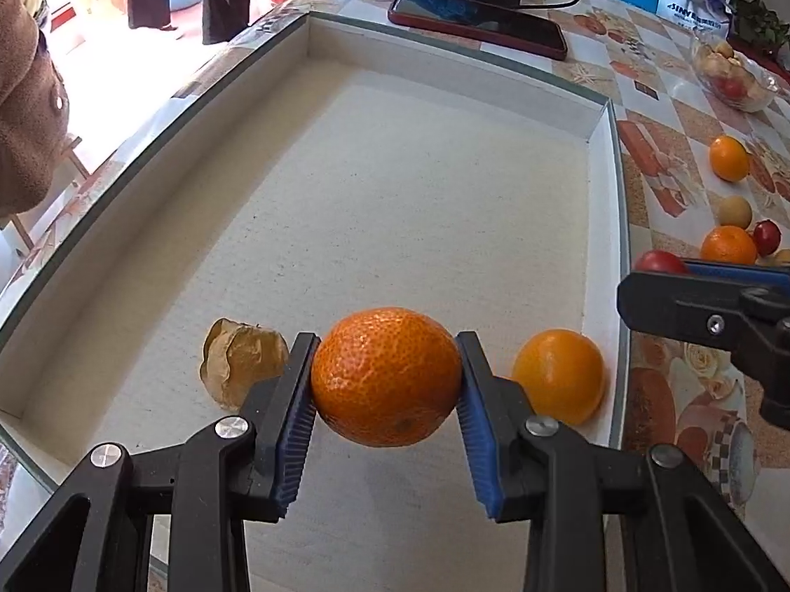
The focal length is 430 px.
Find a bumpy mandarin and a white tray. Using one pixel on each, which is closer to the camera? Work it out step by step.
Bumpy mandarin: pixel (385, 376), depth ≈ 9.0 cm
White tray: pixel (602, 207), depth ≈ 20.1 cm
Compare the depths: 9.0 < 20.1
Answer: bumpy mandarin
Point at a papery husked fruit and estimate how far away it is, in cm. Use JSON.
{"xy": [241, 359], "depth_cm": 12.4}
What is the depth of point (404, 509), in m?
0.122
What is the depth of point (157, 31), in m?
1.348
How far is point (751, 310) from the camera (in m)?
0.071
